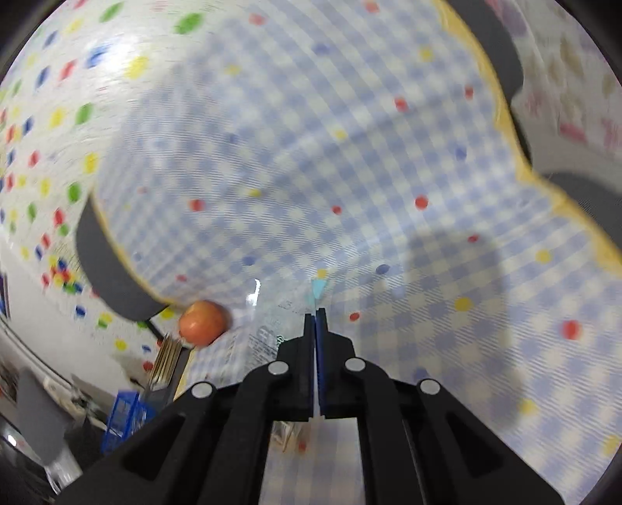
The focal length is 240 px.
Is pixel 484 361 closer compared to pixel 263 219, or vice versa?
pixel 484 361

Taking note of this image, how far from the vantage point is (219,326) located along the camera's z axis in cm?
35.5

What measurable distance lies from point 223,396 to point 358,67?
0.268m

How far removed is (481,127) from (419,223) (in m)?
0.141

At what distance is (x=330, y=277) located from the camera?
291 millimetres

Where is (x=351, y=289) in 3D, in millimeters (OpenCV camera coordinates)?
(43, 28, 244)

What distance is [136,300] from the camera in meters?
0.367

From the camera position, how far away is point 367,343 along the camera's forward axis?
187mm

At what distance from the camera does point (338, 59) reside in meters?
0.170

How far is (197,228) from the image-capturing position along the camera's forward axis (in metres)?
0.270

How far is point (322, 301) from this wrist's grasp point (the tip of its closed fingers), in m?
0.133

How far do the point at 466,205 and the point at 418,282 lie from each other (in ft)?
0.372

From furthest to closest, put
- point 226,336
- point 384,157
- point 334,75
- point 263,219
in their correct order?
point 226,336, point 263,219, point 384,157, point 334,75

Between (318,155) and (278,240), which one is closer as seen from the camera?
(318,155)

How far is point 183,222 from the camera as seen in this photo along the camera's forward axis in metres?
0.266

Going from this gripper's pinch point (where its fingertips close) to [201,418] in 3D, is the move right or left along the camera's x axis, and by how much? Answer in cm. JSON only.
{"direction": "left", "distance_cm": 3.2}

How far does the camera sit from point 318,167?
23.3 cm

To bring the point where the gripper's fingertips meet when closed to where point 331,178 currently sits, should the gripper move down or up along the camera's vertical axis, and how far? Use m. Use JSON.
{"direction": "up", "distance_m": 0.125}

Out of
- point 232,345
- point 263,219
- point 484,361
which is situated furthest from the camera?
point 232,345

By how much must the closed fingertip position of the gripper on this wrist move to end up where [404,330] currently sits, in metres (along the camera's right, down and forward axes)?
(0.075, 0.018, 0.048)

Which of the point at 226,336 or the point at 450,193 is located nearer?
the point at 450,193

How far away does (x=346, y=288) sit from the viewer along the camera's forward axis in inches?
9.90

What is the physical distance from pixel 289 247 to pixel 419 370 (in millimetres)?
206

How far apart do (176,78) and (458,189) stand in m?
0.362

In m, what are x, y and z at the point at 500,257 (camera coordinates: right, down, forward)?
(0.167, -0.004, 0.162)

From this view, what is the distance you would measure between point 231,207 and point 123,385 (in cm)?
114.0

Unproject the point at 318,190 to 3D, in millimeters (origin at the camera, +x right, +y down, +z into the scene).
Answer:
(9, -78, 251)
